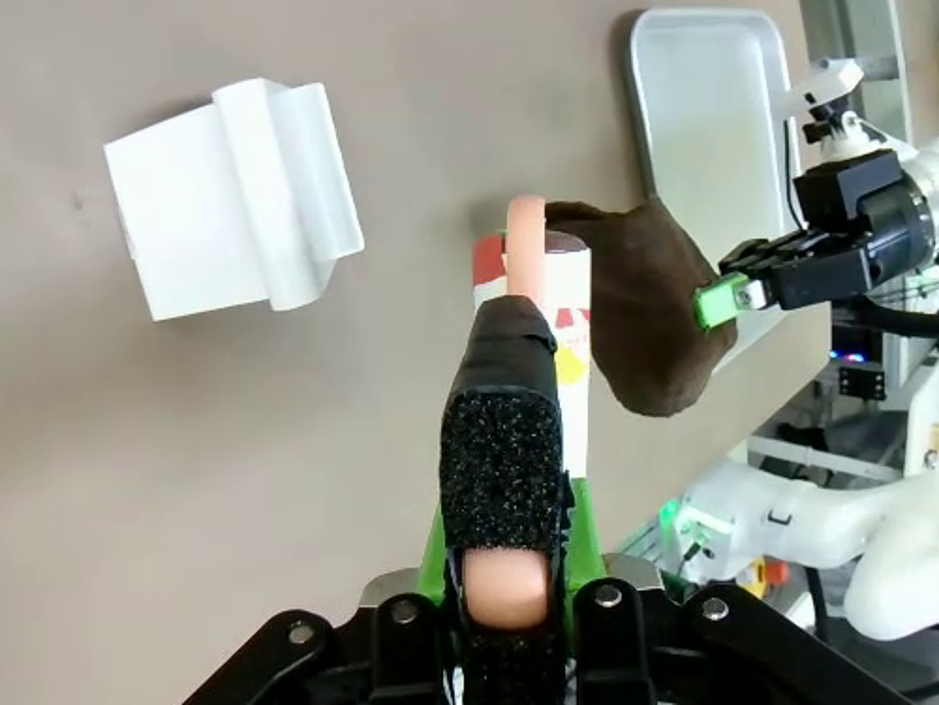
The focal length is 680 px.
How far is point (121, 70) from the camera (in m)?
0.314
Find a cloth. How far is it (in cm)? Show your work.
Location: (656, 358)
Endpoints: (620, 214), (687, 406)
Span in pixels = √((687 − 620)² + (406 − 214)²) = 203 px
Actual span ≈ 12.1 cm
Depth = focal length × actual span / span in pixels = 680 × 12.1 / 203 = 40.5 cm
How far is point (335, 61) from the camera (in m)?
0.398
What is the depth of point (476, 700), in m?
0.110
